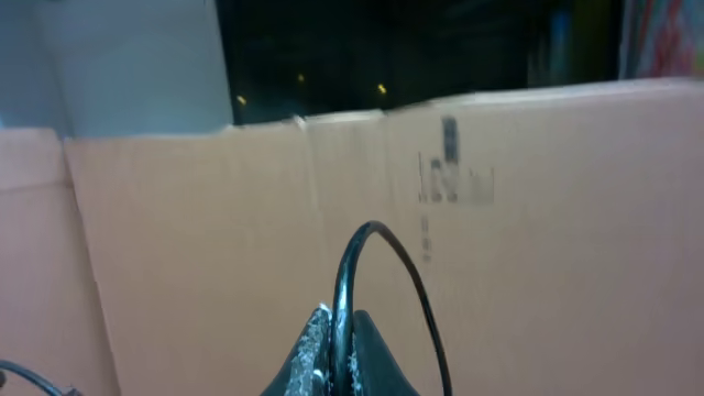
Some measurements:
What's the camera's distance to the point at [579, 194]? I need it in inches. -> 19in
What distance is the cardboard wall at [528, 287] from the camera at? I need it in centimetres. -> 53cm
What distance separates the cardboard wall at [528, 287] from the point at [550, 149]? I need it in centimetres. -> 21cm
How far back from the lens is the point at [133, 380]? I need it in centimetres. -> 97cm
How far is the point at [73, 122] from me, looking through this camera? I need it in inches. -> 118in
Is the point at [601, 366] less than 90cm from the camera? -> yes
